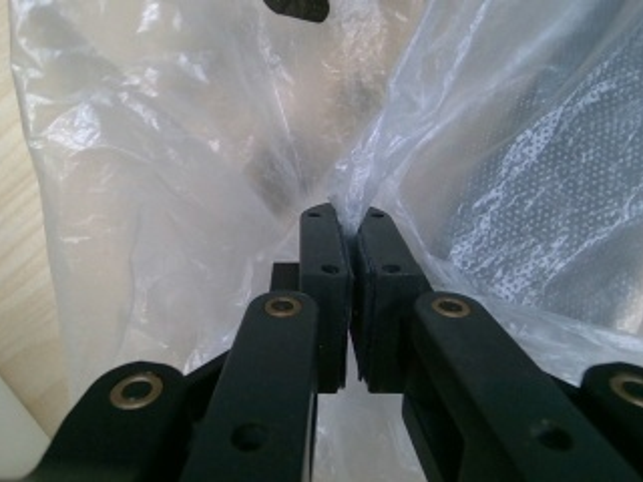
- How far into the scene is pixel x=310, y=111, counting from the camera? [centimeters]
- About 18.2 cm
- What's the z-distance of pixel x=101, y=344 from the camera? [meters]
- About 0.152 m
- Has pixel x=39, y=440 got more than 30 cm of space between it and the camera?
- No
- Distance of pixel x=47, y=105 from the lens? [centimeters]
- About 18.0 cm
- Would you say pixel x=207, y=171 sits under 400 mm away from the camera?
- Yes
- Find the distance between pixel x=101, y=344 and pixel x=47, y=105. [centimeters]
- About 10.5 cm
